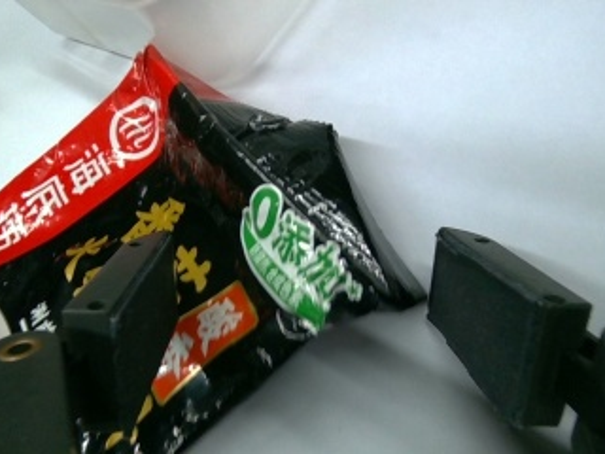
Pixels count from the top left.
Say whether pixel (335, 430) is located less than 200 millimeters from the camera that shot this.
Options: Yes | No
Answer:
Yes
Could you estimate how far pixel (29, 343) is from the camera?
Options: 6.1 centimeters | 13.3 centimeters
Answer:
6.1 centimeters
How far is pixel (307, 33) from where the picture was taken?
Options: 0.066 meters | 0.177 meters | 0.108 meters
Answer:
0.177 meters
